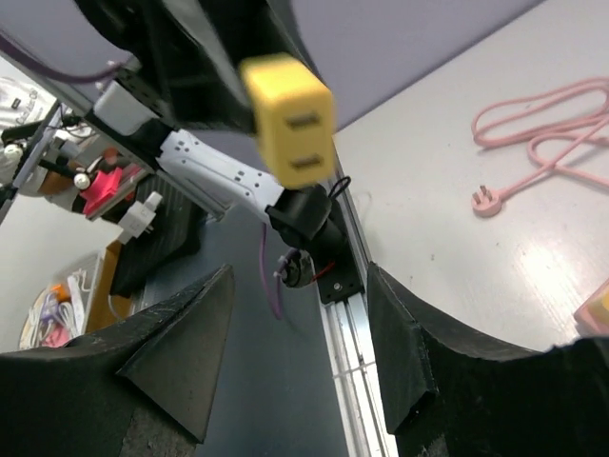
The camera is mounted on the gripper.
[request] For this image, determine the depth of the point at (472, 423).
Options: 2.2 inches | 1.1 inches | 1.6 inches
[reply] 2.2 inches
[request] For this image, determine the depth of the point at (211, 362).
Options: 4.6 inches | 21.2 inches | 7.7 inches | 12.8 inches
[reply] 4.6 inches
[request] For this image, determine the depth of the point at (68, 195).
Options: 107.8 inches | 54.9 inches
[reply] 54.9 inches
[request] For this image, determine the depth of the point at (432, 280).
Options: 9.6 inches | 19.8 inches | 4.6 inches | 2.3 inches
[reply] 19.8 inches
